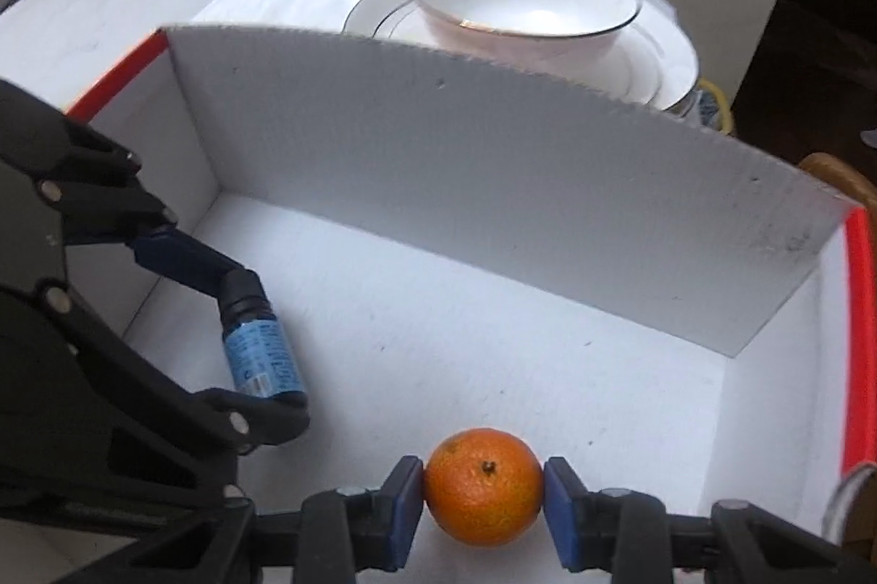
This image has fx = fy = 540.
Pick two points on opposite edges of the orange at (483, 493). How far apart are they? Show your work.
Actual size ≈ 3.3 cm
Opposite edges: (483, 428), (483, 546)
Size in pixels = 546 - 428 = 118 px
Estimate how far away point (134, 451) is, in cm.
9.9
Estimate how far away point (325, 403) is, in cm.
21.2
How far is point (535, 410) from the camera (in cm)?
21.6
